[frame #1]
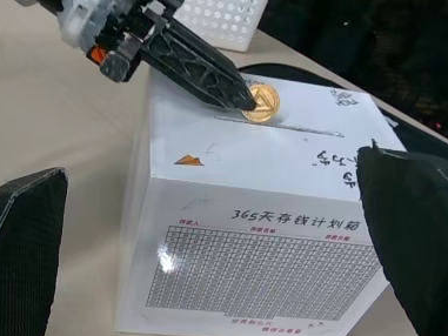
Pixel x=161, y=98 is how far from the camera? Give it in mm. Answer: About 277 mm
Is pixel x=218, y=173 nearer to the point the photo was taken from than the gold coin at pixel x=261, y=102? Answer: Yes
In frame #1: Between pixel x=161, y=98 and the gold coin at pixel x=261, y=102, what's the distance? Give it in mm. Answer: About 61 mm
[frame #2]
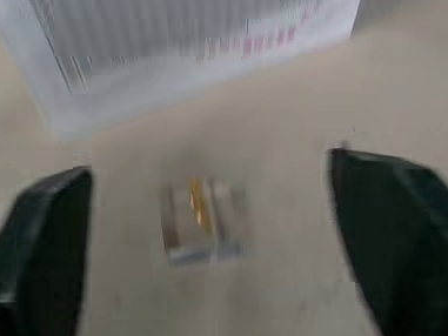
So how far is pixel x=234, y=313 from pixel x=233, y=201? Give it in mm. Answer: About 46 mm
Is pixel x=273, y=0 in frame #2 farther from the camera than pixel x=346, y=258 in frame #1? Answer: No
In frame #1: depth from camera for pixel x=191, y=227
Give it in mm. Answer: About 255 mm
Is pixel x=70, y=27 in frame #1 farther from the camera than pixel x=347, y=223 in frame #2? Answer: Yes
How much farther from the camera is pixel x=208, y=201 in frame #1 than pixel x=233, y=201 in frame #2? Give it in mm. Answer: 51 mm
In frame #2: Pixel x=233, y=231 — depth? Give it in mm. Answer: About 183 mm
